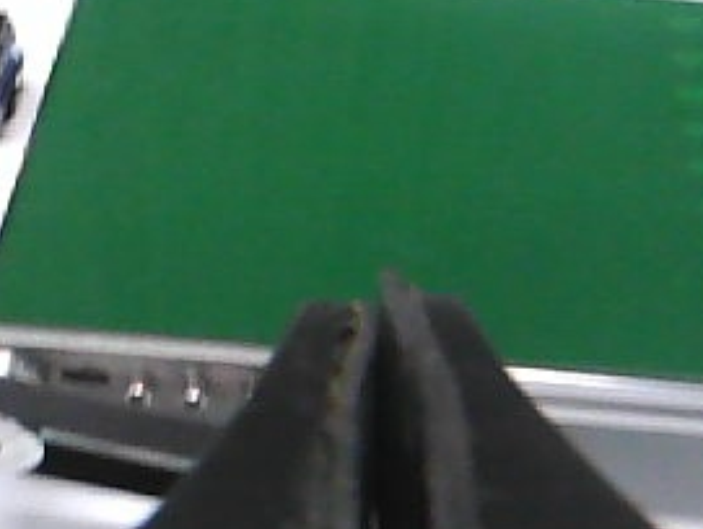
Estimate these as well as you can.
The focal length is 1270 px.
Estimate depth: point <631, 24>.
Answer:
39.8 centimeters.
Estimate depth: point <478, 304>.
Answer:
33.0 centimeters.
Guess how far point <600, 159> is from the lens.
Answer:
36.3 centimeters.
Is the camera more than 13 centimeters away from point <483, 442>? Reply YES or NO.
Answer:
NO.
